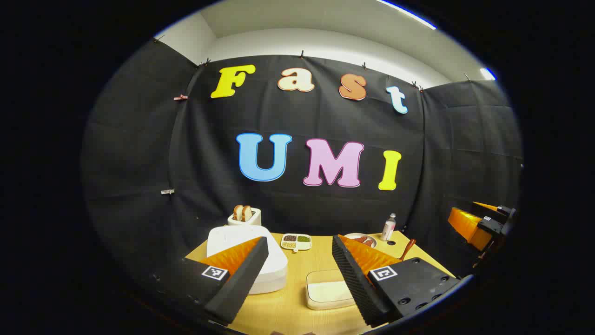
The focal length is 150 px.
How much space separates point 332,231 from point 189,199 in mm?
963

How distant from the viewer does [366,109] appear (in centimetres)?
82.6

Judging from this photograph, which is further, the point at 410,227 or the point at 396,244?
the point at 410,227

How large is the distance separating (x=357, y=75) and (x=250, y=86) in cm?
77.3

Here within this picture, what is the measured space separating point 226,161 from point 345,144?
0.718 metres

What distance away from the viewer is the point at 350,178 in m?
0.833

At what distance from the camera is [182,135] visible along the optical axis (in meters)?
0.752

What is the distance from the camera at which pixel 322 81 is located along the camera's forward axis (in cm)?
81.4

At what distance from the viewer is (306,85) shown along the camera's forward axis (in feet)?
2.647

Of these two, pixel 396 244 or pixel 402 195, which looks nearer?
pixel 396 244

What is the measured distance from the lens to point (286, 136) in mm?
828

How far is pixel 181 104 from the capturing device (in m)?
0.708

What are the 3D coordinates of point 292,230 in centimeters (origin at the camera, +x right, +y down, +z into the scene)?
(-3.9, 40.7, 84.0)

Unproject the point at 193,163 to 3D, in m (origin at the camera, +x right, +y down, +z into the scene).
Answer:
(-0.684, -0.056, 0.795)

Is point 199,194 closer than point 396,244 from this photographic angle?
No

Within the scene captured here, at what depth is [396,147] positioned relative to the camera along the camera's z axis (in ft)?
2.702

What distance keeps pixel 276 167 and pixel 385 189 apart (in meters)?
0.692
